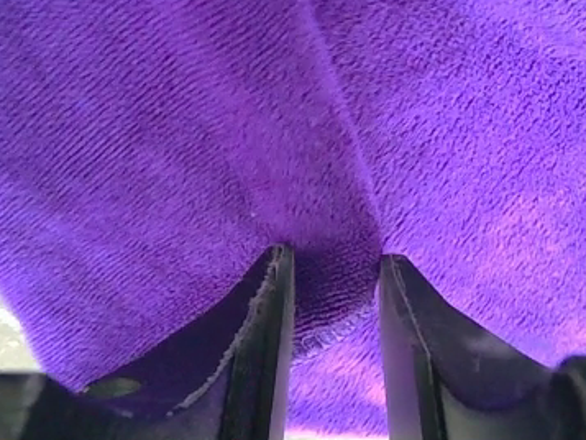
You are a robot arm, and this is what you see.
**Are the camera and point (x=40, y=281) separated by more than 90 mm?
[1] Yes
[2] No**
[1] Yes

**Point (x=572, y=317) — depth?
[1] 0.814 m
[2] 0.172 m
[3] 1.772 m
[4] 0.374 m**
[2] 0.172 m

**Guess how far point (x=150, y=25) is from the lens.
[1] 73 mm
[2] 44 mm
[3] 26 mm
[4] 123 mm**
[4] 123 mm

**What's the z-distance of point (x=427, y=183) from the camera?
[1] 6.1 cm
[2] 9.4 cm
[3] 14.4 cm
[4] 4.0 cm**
[3] 14.4 cm

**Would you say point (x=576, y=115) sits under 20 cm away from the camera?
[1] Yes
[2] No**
[1] Yes

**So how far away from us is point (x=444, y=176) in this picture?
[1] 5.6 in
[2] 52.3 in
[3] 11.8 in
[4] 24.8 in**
[1] 5.6 in

